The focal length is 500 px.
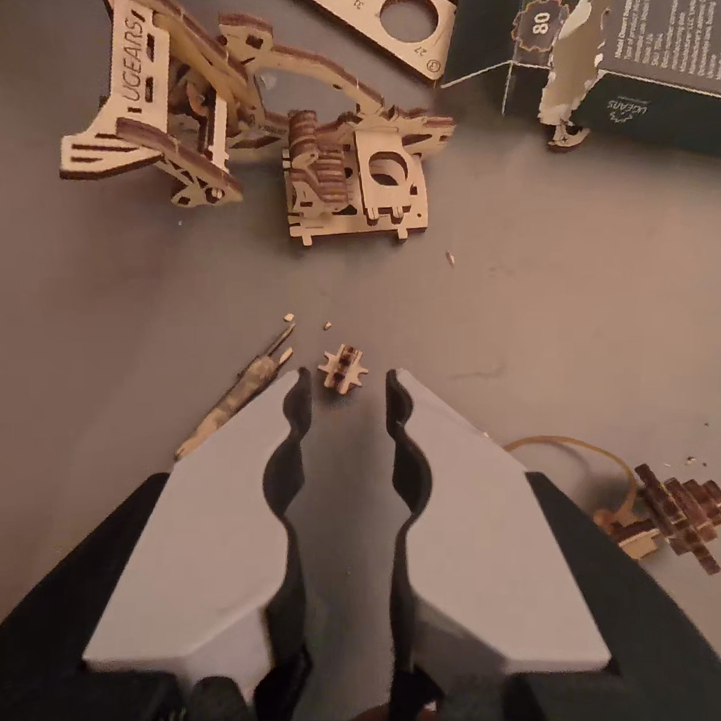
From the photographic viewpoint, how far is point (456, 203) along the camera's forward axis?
18.6 centimetres

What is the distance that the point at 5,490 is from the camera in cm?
15.1

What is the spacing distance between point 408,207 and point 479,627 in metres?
0.132

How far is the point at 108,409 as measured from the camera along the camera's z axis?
160mm

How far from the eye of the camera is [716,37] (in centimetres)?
17.4

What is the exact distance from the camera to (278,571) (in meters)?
0.071

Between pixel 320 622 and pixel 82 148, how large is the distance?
13.8cm

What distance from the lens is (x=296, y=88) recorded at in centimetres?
19.4

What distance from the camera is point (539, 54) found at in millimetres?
171

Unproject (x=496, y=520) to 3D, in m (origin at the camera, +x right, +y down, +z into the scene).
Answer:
(0.023, 0.027, 0.082)

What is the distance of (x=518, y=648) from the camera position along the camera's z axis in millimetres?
60

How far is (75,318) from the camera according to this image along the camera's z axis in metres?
0.167

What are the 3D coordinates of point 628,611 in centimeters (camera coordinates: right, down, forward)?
(3.7, 3.5, 6.6)

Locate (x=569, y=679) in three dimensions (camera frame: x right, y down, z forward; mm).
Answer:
(26, 39, 57)
